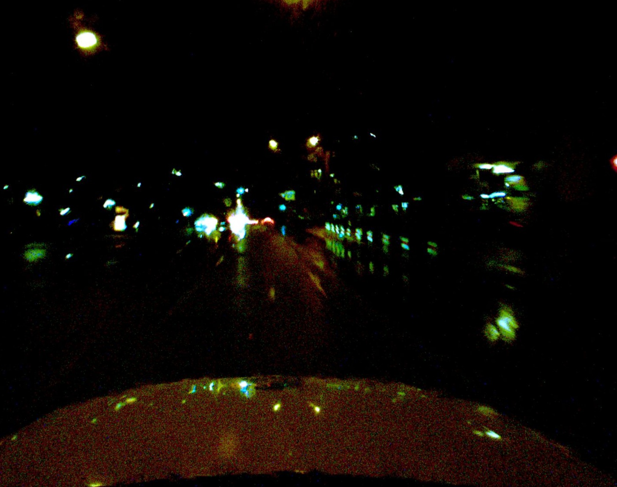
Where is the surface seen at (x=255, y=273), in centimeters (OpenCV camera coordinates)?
(-128, 70, 1011)

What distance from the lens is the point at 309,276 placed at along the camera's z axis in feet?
31.2

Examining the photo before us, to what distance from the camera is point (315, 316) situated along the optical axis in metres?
5.96

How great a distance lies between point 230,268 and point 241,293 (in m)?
3.68

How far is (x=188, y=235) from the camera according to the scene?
65.1m

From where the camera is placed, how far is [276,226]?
190ft

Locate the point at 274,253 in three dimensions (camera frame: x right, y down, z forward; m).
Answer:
(-1.21, 0.36, 14.71)

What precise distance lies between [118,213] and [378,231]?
3802 centimetres

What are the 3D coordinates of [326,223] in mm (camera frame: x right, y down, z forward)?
(1194, -1467, 31173)

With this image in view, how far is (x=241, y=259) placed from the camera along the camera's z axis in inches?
512

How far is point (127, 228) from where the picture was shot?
149 ft

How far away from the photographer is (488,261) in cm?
947

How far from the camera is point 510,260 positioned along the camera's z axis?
31.0ft

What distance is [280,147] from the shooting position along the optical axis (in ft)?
185

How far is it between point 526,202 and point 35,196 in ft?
100.0

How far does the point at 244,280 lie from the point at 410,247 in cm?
608

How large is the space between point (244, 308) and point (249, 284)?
1.83 metres
